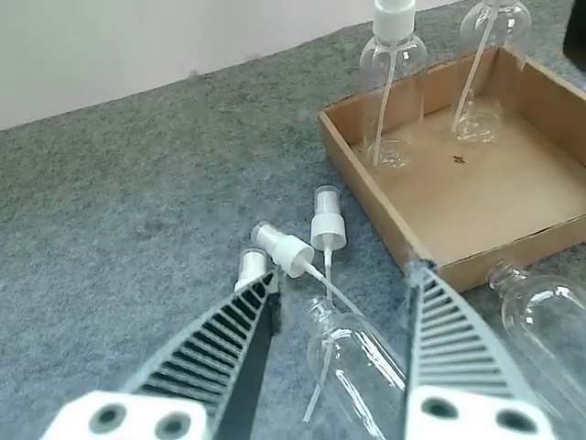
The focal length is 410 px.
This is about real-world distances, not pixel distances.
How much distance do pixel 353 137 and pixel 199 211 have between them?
0.439ft

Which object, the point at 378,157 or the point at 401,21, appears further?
the point at 378,157

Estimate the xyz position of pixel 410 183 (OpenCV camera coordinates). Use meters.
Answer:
(0.084, -0.025, 0.295)

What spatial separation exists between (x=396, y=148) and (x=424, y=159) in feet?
0.076

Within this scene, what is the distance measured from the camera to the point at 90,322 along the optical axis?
0.897ft

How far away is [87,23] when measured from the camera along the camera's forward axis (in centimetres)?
39.1

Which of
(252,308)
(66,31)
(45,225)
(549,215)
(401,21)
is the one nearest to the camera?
(252,308)

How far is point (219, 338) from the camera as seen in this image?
99mm

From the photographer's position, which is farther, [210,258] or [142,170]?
[142,170]

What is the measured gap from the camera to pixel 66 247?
32.1 cm

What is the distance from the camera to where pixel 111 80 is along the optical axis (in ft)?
1.418

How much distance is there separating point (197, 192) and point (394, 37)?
0.608 ft

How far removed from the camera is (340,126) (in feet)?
1.030

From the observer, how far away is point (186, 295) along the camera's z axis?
0.272 meters

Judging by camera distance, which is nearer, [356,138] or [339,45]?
[356,138]

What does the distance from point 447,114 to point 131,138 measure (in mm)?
284

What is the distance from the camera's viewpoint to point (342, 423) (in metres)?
0.208

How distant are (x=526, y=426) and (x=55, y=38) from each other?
18.42 inches

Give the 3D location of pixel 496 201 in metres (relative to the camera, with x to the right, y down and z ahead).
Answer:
(0.134, -0.012, 0.273)

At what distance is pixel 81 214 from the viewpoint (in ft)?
1.118

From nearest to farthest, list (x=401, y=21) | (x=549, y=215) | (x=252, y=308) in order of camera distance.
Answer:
(x=252, y=308)
(x=401, y=21)
(x=549, y=215)

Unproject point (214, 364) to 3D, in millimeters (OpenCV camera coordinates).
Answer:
(-17, 32, 92)

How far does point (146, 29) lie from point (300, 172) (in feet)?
0.735
